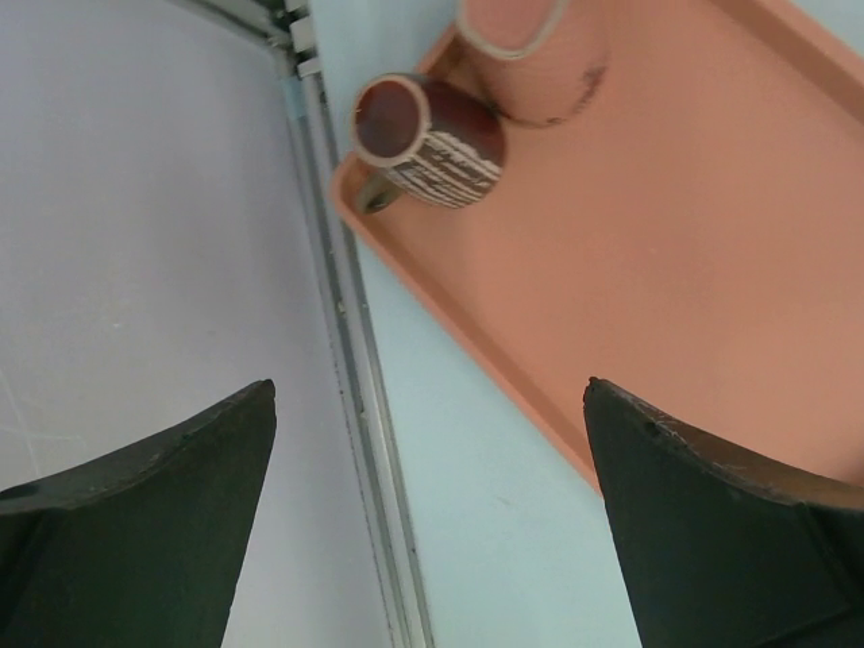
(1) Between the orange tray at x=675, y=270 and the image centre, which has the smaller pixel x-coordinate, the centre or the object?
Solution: The centre.
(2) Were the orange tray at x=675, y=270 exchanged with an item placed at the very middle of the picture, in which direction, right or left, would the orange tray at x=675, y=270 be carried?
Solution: Left.
